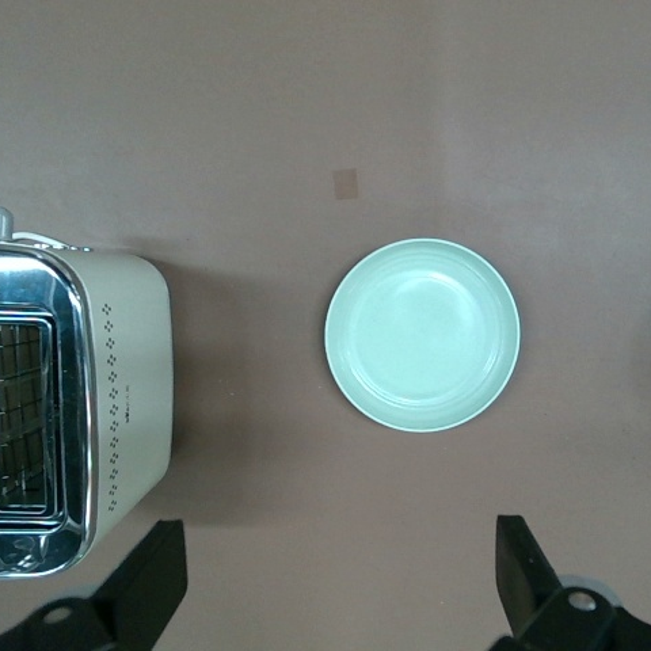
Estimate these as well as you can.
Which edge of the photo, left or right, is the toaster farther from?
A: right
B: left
A
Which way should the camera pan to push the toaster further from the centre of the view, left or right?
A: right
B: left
A
